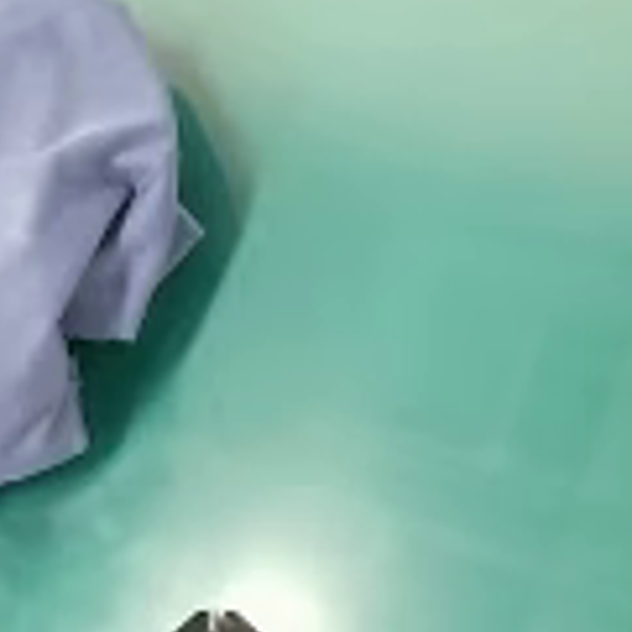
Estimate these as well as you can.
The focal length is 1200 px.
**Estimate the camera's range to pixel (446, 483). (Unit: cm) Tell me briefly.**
Seen from the camera, pixel (446, 483) lies at a depth of 47.5cm.

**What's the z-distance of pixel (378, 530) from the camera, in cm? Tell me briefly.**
The depth of pixel (378, 530) is 47.5cm.

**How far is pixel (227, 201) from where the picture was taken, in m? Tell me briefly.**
The depth of pixel (227, 201) is 0.549m.

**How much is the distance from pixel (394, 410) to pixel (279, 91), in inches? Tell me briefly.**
In the real scene, pixel (394, 410) and pixel (279, 91) are separated by 6.5in, point to point.

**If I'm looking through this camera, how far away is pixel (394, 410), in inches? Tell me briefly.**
The estimated depth of pixel (394, 410) from the camera is 19.4in.

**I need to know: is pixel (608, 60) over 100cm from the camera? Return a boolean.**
false

